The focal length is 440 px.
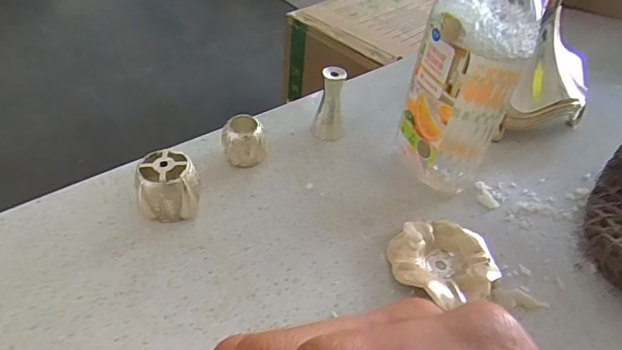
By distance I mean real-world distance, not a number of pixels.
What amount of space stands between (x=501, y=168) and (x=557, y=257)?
3.51 inches

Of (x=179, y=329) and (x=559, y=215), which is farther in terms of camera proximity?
(x=559, y=215)

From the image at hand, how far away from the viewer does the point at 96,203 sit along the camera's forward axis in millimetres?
302

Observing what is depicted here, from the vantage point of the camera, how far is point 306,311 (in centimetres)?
25.6

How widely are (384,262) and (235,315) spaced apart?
3.88 inches

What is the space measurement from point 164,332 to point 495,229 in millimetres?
226

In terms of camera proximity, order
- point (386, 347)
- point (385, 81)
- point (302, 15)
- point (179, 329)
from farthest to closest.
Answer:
point (302, 15)
point (385, 81)
point (179, 329)
point (386, 347)

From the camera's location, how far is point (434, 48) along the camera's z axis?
0.929ft

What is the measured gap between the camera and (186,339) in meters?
0.24

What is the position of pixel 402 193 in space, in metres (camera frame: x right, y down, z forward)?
(0.069, 0.014, 0.335)

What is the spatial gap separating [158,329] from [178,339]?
1.3 centimetres

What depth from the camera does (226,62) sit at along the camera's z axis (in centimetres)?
217.7

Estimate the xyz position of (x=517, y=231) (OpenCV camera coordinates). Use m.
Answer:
(0.145, 0.040, 0.312)

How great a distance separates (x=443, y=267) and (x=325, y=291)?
0.08m

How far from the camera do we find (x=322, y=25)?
41.37 inches

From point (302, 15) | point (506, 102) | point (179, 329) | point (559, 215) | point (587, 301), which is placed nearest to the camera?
point (179, 329)

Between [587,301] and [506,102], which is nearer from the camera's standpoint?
[587,301]

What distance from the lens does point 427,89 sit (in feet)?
0.98

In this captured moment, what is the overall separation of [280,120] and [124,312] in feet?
0.66

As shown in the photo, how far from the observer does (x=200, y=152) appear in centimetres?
34.8

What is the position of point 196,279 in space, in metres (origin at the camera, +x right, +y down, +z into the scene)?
(-0.068, 0.062, 0.266)

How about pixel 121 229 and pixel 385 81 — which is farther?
pixel 385 81

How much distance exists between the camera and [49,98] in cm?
185.7
